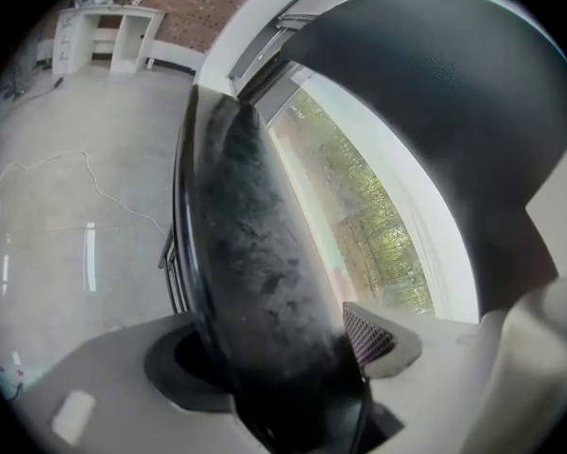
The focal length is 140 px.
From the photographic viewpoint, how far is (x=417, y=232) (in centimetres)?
29.0

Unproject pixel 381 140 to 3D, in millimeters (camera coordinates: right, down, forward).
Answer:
(285, -260, 340)

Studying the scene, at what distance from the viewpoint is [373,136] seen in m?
0.35

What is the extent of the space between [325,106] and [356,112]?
138 mm

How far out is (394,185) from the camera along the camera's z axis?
329 mm

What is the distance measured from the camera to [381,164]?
0.35 meters

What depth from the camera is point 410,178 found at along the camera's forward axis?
11.63 inches

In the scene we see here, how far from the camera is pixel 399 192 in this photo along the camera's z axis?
0.32m

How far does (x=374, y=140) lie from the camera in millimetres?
355

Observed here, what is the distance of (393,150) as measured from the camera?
1.049 ft

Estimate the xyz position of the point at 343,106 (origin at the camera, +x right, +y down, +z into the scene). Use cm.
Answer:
(21.1, -43.6, 40.7)

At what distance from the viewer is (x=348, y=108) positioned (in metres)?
0.40

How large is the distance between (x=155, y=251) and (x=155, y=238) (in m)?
0.06

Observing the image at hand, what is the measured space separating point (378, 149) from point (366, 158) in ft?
0.14

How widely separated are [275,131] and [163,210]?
0.71 m

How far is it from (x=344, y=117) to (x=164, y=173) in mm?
940

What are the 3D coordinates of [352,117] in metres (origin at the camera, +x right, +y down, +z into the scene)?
(0.229, -0.373, 0.393)

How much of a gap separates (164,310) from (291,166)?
33.06 inches
